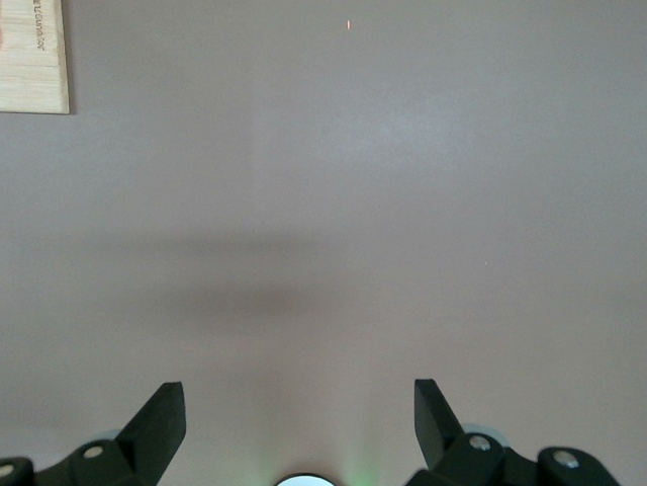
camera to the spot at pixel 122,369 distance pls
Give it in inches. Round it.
26 in.

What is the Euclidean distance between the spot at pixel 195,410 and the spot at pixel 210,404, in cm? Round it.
3 cm.

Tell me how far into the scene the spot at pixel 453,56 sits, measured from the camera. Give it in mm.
564 mm.

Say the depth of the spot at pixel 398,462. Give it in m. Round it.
0.68 m.

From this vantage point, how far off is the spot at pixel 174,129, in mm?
588 mm.

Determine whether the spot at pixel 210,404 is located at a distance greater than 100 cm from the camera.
No.

